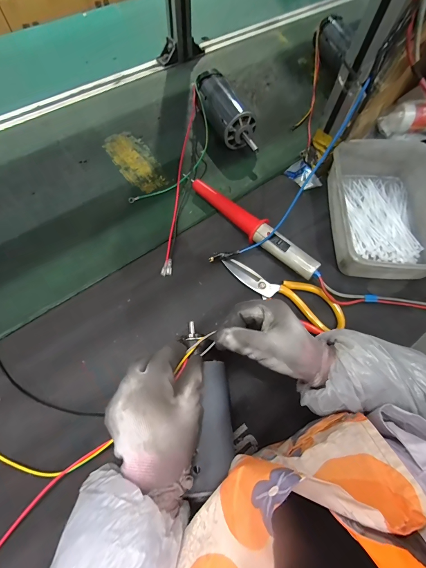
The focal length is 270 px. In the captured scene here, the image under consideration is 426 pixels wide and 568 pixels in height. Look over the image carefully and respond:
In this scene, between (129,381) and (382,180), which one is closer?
(129,381)

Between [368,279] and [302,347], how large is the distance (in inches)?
8.77

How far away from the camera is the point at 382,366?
249 mm

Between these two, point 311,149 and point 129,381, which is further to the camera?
point 311,149

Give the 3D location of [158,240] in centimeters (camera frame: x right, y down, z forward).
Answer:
(-8.6, -6.8, 43.2)

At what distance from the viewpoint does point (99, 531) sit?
18.4cm

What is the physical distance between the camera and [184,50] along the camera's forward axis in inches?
24.20

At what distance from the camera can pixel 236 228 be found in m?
0.444

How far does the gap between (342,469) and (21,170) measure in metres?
0.615

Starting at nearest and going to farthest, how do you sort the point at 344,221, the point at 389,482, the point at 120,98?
the point at 389,482 < the point at 344,221 < the point at 120,98

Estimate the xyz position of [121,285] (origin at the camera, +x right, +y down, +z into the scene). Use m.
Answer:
(-0.133, 0.003, 0.399)

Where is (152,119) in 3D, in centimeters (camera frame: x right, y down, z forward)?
(-12.4, -33.8, 56.3)

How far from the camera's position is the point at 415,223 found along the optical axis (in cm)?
44.4

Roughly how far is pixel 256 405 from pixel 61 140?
584 millimetres

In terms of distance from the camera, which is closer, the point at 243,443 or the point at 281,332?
the point at 281,332

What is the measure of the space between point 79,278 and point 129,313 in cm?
9.9

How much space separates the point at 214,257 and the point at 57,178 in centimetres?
32.1

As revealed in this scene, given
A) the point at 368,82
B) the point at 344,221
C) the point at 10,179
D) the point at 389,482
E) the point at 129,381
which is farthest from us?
the point at 10,179

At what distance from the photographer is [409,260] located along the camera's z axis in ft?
1.388

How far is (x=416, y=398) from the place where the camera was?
24.9cm

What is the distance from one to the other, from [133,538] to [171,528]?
0.030 m

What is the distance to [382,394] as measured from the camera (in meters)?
0.247

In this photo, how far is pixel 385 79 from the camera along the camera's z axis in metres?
0.355
